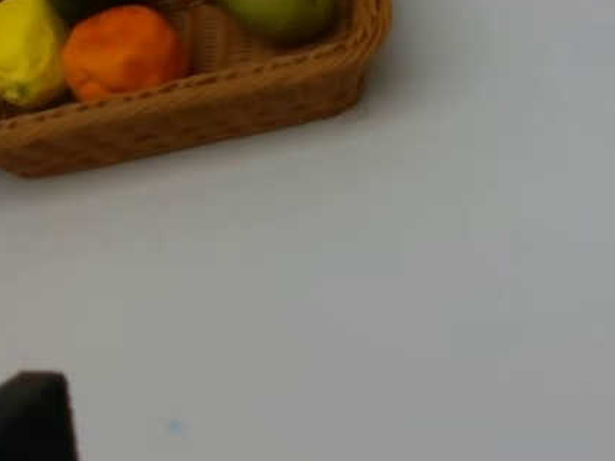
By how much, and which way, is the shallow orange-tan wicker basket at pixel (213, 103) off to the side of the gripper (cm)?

11.1 cm to the left

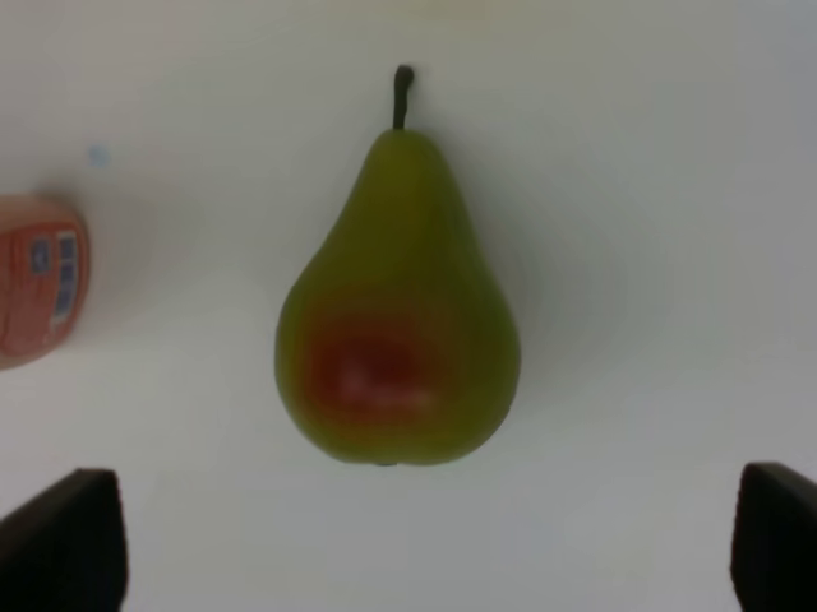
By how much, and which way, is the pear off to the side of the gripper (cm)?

0.7 cm to the left

